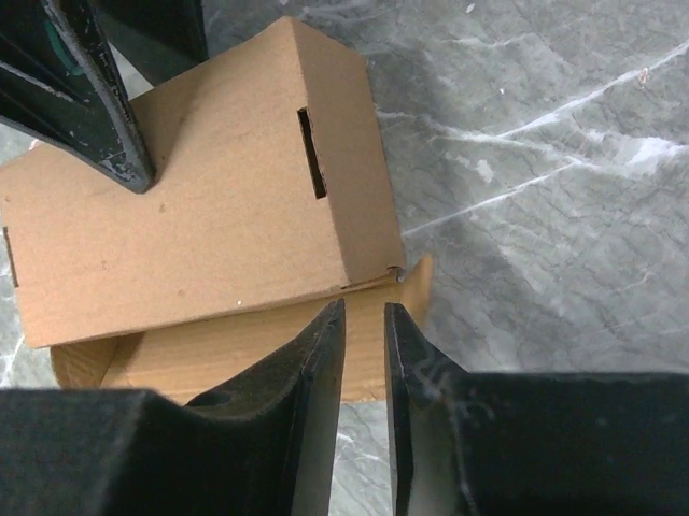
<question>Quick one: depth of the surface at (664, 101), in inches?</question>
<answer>~5.8 in</answer>
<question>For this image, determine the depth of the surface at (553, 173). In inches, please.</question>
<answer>~6.5 in</answer>
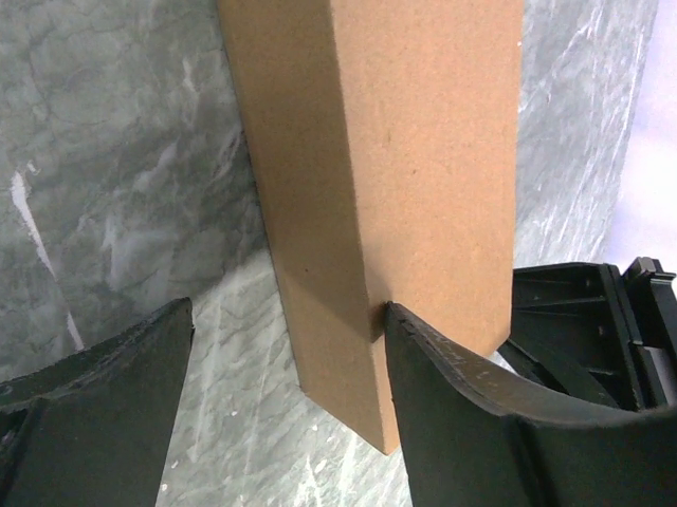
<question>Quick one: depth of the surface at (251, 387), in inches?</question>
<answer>~7.3 in</answer>
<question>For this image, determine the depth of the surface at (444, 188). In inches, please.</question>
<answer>~6.1 in</answer>
